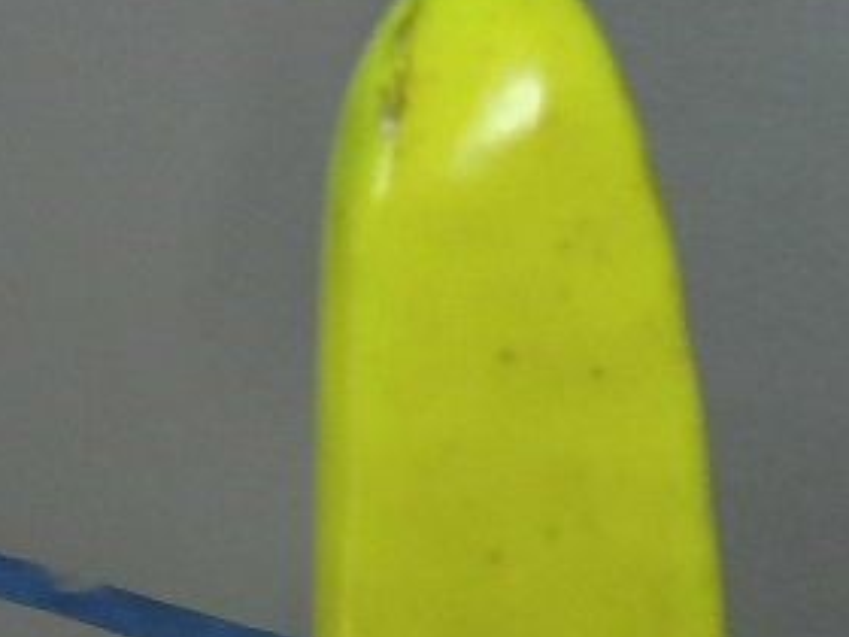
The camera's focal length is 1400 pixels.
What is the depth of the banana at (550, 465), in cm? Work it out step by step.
Actual span ≈ 3.3 cm
Opposite edges: (319, 465), (704, 465)
Span in pixels = 704 - 319 = 385 px
Distance from the camera = focal length * actual span / span in pixels = 1400 * 3.3 / 385 = 12.0 cm
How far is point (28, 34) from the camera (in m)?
0.371
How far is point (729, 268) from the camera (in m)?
0.312
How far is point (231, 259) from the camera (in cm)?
34.4
